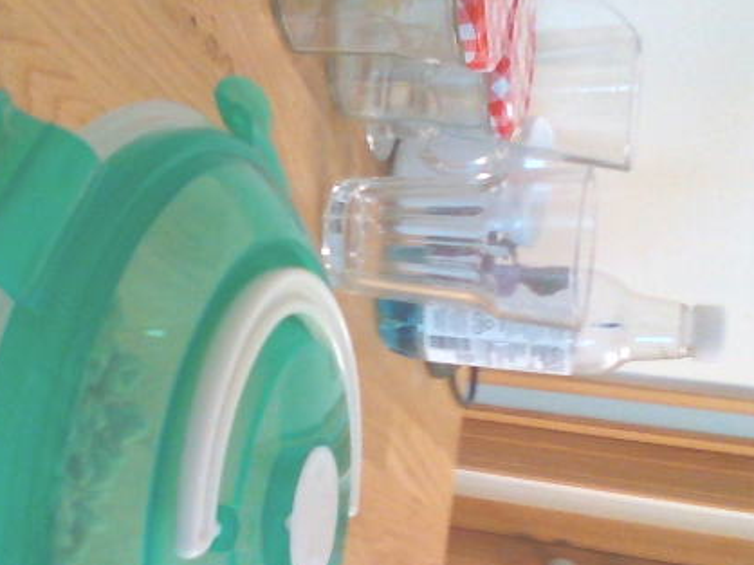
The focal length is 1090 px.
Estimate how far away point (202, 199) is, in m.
0.208
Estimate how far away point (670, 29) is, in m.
0.601
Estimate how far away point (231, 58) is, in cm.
45.7
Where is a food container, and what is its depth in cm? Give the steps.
Position in the image: (428, 4)
Edge pixels: (275, 6), (511, 6)
Apparent size = 511 − 275 = 236 px
Actual size ≈ 10.6 cm
Distance = focal length × actual size / apparent size = 1090 × 10.6 / 236 = 49.0 cm
